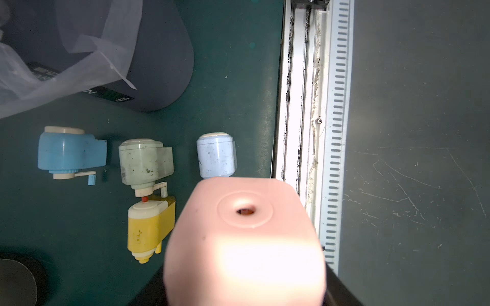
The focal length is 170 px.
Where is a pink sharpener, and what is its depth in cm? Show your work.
Pixel: (243, 238)
Edges: (168, 241), (319, 241)
Apparent size = 319 - 168 = 151 px
Real size ≈ 5.5 cm
Distance = focal length · real size / apparent size = 170 · 5.5 / 151 = 6.2 cm
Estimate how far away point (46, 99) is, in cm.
12.8
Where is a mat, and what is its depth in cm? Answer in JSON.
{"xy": [225, 53], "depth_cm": 33.7}
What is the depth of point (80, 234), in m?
0.35
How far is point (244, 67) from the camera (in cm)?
33.6
